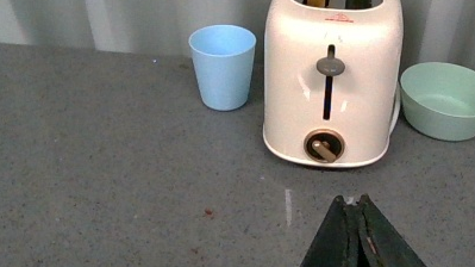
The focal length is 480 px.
> Shifting the toaster which way, right or left in the camera view, would widen the horizontal gap between it and the blue cup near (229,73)?
right
> Suppose the toaster is dragged straight away from the blue cup. Which way does it move in the camera's view, right or left?
right
